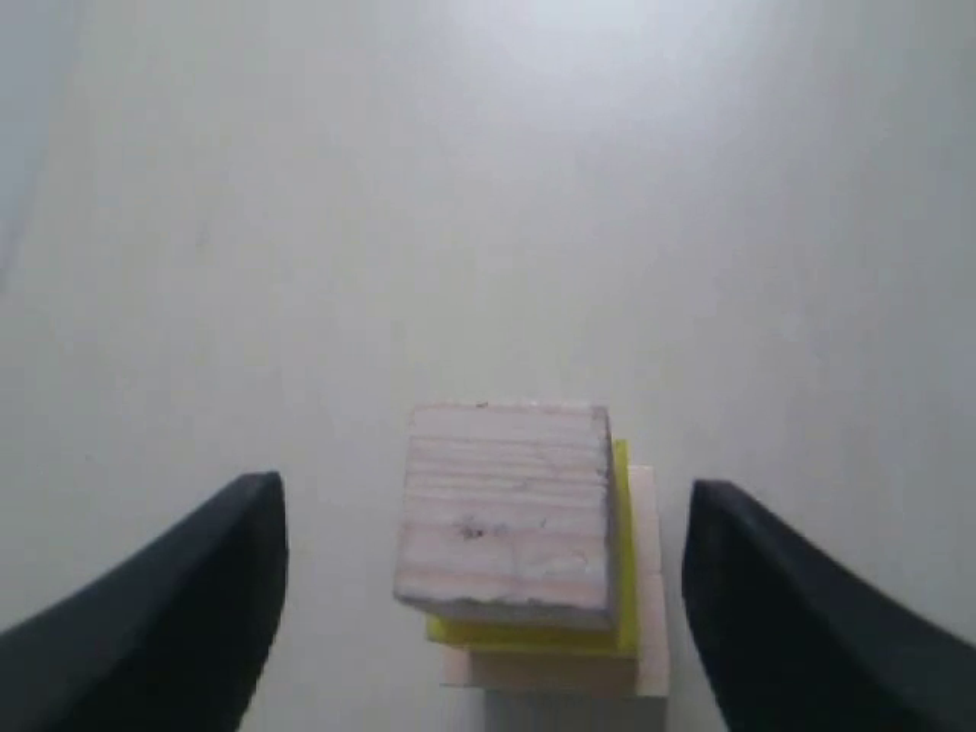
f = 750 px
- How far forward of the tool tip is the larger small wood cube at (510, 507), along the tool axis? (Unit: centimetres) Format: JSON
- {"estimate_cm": 5.0}
